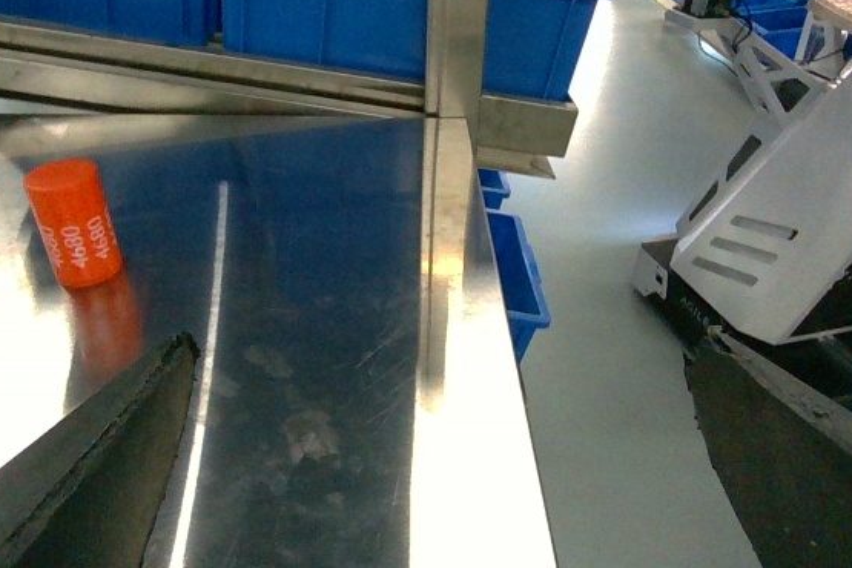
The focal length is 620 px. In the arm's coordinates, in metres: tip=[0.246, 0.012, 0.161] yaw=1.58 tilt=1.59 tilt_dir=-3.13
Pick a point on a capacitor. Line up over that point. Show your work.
Capacitor: at (75, 223)
Where the gripper would land: below the picture
Error right in the picture ≈ -0.222 m
Error up in the picture ≈ 0.286 m
Picture right, in the arm's axes = (cos(yaw), sin(yaw)) = (cos(1.58), sin(1.58)) = (-0.009, 1.000)
Picture up, in the arm's axes = (-sin(yaw), cos(yaw)) = (-1.000, -0.009)
Move = error right · picture right + error up · picture up = -0.222 · (-0.009, 1.000) + 0.286 · (-1.000, -0.009) = (-0.284, -0.225) m
New position = tip + move = (0.246, 0.012) + (-0.284, -0.225) = (-0.038, -0.213) m
Length of the move = √((-0.284)² + (-0.225)²) = 0.362 m
Lined up before moving (within 0.02 m)? 0.362 ≥ 0.02, so no
